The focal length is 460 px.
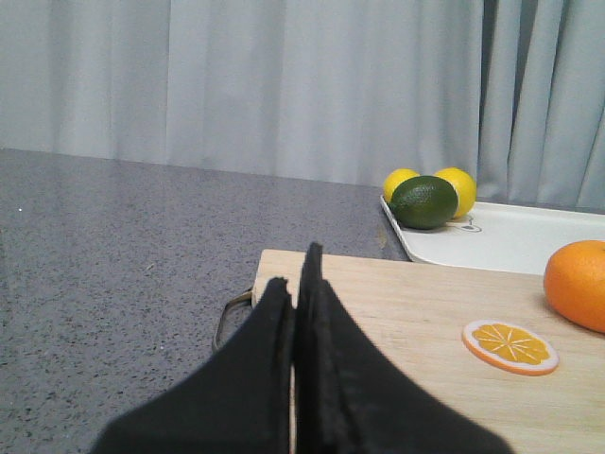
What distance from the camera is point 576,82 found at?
0.75 metres

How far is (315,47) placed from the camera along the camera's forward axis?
2.360 feet

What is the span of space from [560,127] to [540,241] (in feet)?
0.94

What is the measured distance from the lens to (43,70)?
72.2 centimetres

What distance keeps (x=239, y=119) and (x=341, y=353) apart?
0.70 meters

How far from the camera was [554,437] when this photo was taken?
0.23m

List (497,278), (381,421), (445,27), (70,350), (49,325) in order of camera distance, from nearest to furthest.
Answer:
(381,421), (70,350), (49,325), (497,278), (445,27)

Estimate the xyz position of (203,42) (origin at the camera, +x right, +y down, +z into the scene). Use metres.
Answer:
(-0.152, -0.250, 0.711)

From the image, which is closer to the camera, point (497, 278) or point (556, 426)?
point (556, 426)

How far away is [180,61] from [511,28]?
510mm

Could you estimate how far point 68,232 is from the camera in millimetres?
457

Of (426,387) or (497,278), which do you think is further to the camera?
(497,278)

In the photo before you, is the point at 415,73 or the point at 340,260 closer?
the point at 340,260

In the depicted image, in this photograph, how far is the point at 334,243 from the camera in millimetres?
501

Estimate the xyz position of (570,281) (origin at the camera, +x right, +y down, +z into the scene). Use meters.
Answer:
(0.193, 0.054, 0.338)

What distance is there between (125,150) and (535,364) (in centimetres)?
67.0

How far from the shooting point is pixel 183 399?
0.211 feet

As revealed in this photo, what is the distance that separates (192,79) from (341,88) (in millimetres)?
235

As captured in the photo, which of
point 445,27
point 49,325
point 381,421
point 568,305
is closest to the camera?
point 381,421

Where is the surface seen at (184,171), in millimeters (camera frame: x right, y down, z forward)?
(-192, -56, 752)

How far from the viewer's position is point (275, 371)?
0.08 metres

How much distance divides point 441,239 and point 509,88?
0.34 m

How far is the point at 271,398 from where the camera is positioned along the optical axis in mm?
66
